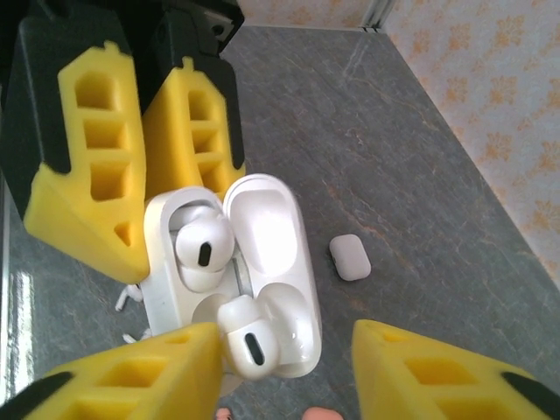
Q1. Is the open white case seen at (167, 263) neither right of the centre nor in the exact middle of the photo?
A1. Yes

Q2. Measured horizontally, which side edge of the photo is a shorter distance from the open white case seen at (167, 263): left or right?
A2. Left

